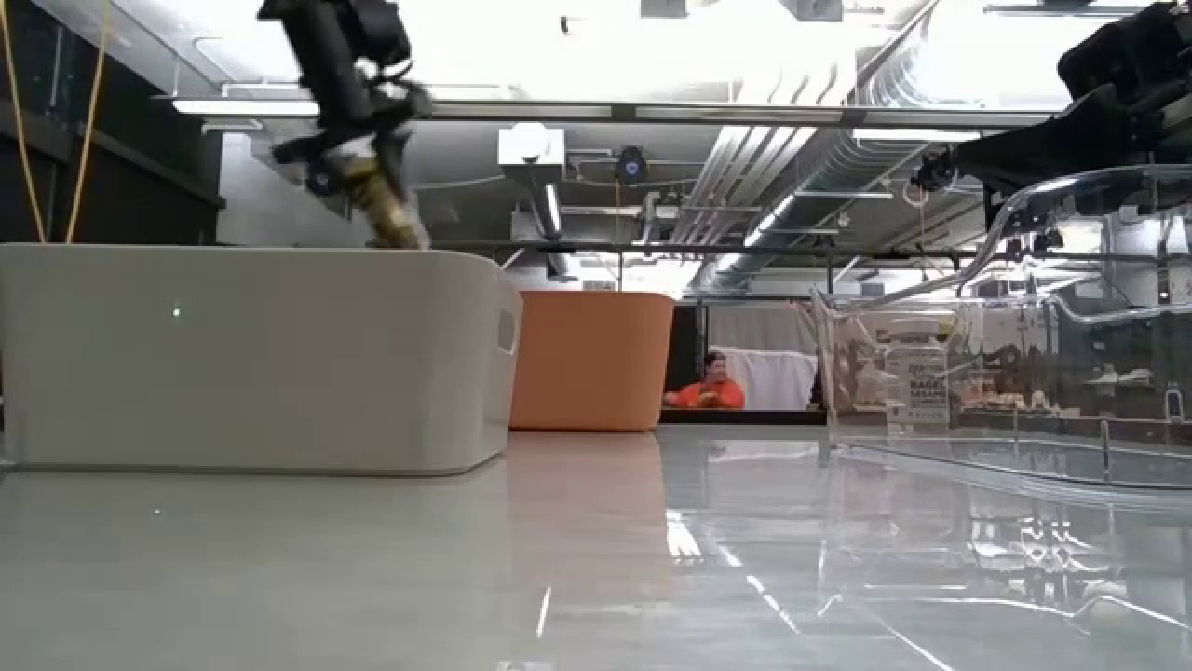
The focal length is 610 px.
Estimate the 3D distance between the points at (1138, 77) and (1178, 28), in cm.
2.8
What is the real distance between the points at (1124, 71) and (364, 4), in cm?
66.6
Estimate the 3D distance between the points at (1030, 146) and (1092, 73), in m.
0.080
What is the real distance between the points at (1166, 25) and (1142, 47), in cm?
1.6
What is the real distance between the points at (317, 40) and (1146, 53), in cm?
65.6
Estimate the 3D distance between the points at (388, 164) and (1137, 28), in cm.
60.2
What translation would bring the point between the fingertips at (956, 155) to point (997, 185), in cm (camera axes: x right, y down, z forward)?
2.9, 1.7, 0.6
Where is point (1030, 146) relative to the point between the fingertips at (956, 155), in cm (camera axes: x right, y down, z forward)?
3.6, -0.2, -1.3
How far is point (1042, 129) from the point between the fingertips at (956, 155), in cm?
4.5
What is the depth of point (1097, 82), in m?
0.379
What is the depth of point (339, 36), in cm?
61.5
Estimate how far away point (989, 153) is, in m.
0.362
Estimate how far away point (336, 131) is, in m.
0.657
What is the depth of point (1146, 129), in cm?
32.8
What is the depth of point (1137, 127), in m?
0.334
